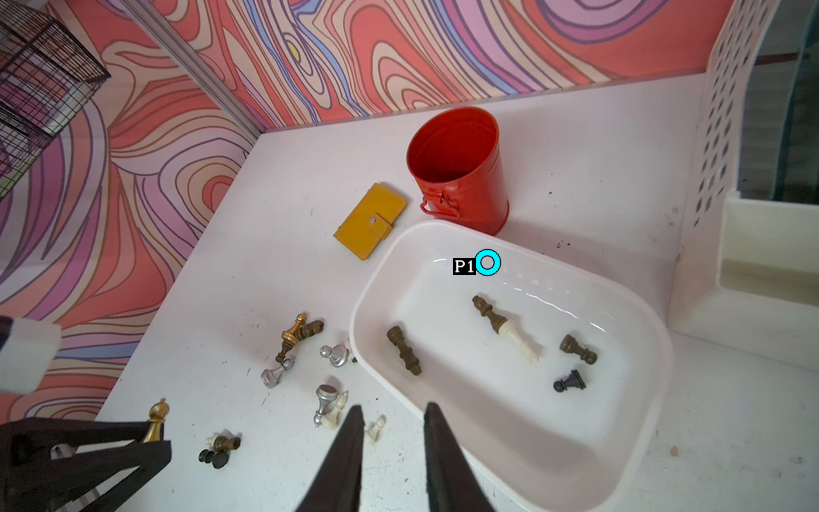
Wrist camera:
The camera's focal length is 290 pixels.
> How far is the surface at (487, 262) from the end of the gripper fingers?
0.247 m
